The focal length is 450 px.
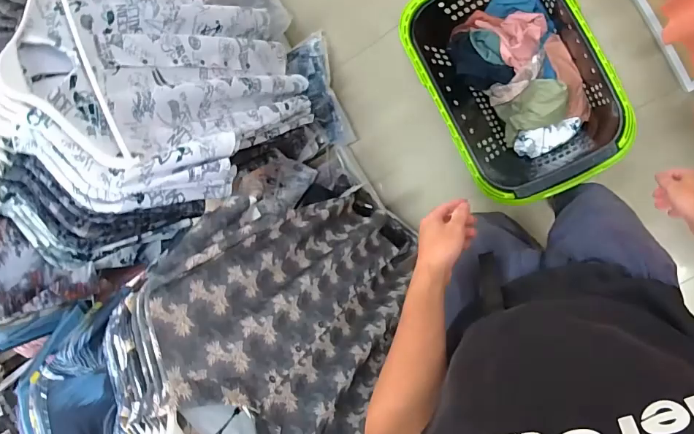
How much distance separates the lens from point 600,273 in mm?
456

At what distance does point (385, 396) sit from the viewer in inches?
17.90

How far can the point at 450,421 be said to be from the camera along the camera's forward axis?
0.963ft

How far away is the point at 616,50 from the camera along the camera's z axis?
3.855 ft

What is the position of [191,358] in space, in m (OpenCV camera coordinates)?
(-0.217, 0.176, 0.547)

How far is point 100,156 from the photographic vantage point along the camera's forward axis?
55.5 centimetres

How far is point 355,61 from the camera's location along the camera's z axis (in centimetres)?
149.3

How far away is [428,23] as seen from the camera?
0.952 m

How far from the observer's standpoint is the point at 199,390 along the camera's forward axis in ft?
1.712

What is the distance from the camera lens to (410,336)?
50.4cm
